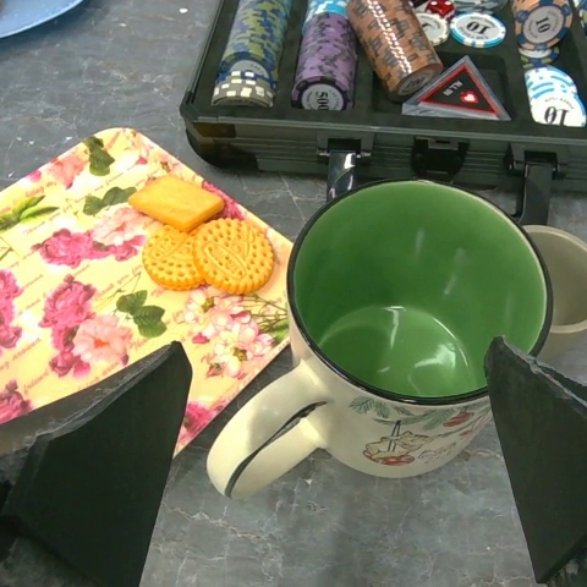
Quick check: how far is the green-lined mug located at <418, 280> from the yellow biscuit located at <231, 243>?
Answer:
Approximately 113 mm.
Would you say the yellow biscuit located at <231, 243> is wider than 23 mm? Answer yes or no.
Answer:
Yes.
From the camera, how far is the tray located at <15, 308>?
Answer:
Approximately 305 mm.
